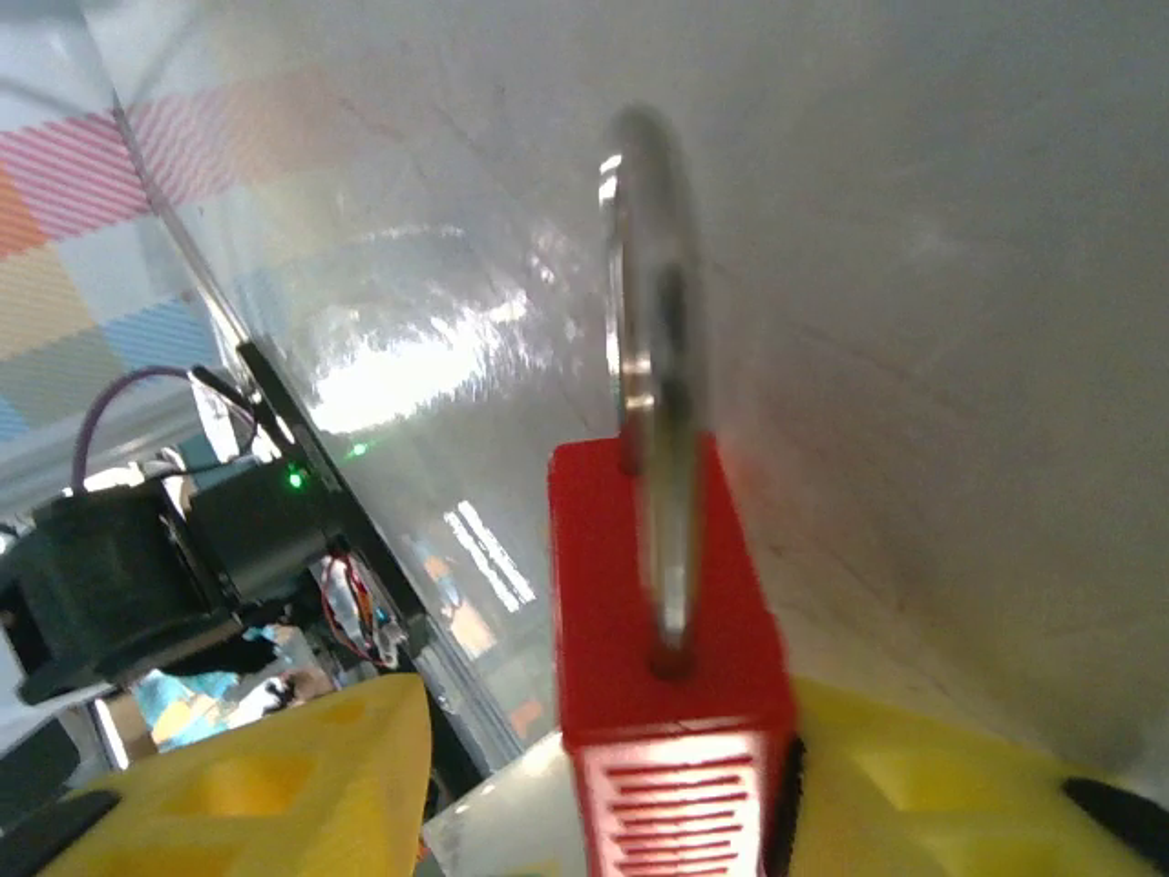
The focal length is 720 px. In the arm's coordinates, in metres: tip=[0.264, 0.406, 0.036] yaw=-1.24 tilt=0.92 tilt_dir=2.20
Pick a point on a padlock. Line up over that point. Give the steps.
Padlock: at (667, 640)
Where the gripper would land: (727, 606)
Error right in the picture ≈ 0.013 m (measured parallel to the ground, though from here the point appears left of the landing spot)
Error up in the picture ≈ 0.032 m (measured parallel to the ground, though from here the point appears below the landing spot)
Picture right, in the arm's axes = (cos(yaw), sin(yaw)) = (cos(-1.24), sin(-1.24)) = (0.325, -0.946)
Picture up, in the arm's axes = (-sin(yaw), cos(yaw)) = (0.946, 0.325)
Move = error right × picture right + error up × picture up = 0.013 × (0.325, -0.946) + 0.032 × (0.946, 0.325) = (0.034, -0.002) m
Goal = tip + move = (0.264, 0.406) + (0.034, -0.002) = (0.298, 0.404) m
Length of the move = √(0.034² + (-0.002)²) = 0.034 m
Lined up to begin with (within 0.02 m)? 0.034 ≥ 0.02, so no
